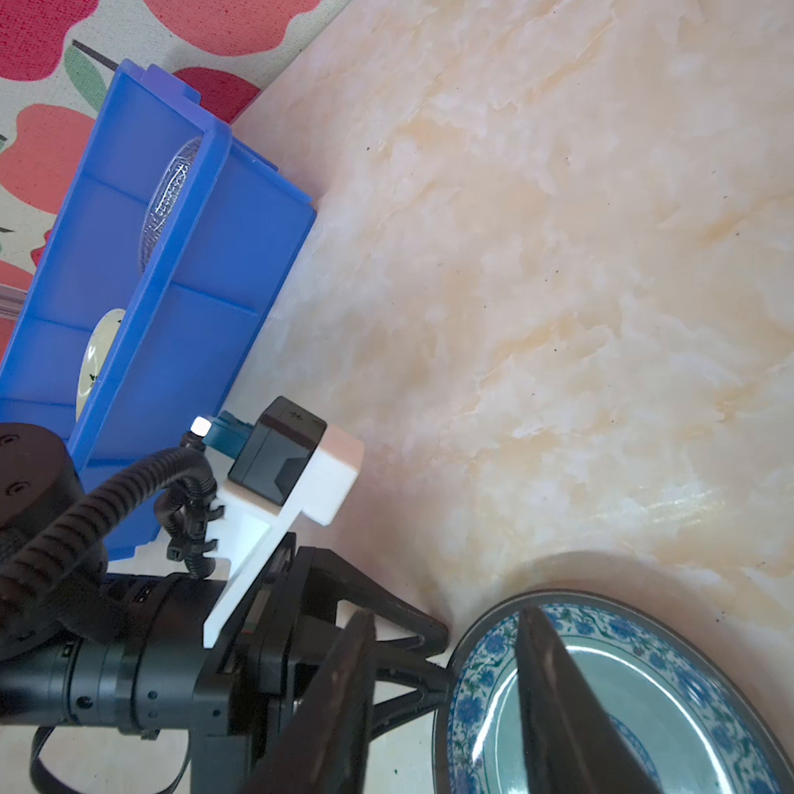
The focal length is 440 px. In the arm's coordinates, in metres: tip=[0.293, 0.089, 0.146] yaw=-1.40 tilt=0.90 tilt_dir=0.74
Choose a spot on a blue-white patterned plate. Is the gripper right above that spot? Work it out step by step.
Blue-white patterned plate: at (699, 740)
Spot straight below the gripper: (604, 562)
Gap right in the image ≈ 0.031 m
Gap up in the image ≈ -0.056 m
Image right, in the arm's axes = (cos(yaw), sin(yaw)) = (cos(-1.40), sin(-1.40)) = (0.170, -0.985)
Image up, in the arm's axes = (-sin(yaw), cos(yaw)) = (0.985, 0.170)
Move = gap right × image right + gap up × image up = 0.031 × (0.170, -0.985) + (-0.056) × (0.985, 0.170) = (-0.050, -0.040) m
Target = tip + move = (0.293, 0.089) + (-0.050, -0.040) = (0.243, 0.049) m
Length of the move = √((-0.050)² + (-0.040)²) = 0.064 m
Lined up (within 0.02 m)? 0.064 ≥ 0.02, so no
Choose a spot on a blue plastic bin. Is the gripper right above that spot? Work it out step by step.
Blue plastic bin: at (196, 304)
Spot straight below the gripper: (604, 562)
Gap right in the image ≈ -0.263 m
Gap up in the image ≈ 0.159 m
Image right, in the arm's axes = (cos(yaw), sin(yaw)) = (cos(-1.40), sin(-1.40)) = (0.170, -0.985)
Image up, in the arm's axes = (-sin(yaw), cos(yaw)) = (0.985, 0.170)
Move = gap right × image right + gap up × image up = -0.263 × (0.170, -0.985) + 0.159 × (0.985, 0.170) = (0.112, 0.286) m
Target = tip + move = (0.293, 0.089) + (0.112, 0.286) = (0.405, 0.375) m
Length of the move = √(0.112² + 0.286²) = 0.307 m
Lined up (within 0.02 m)? 0.307 ≥ 0.02, so no
